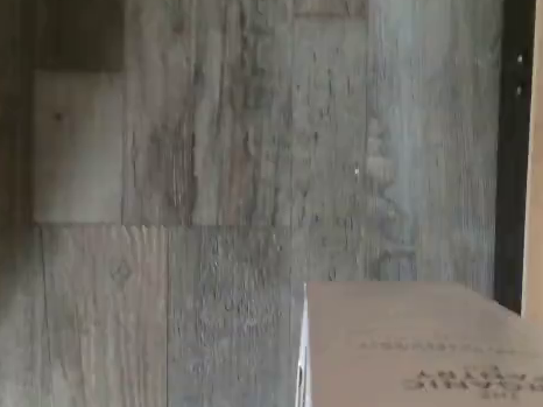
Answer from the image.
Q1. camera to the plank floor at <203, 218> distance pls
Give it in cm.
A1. 50.8 cm

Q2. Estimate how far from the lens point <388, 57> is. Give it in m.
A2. 0.506 m

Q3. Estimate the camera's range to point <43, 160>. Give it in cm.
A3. 51.0 cm

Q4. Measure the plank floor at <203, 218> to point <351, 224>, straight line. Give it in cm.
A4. 10.7 cm

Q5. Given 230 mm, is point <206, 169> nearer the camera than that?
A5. No

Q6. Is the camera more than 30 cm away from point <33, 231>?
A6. Yes

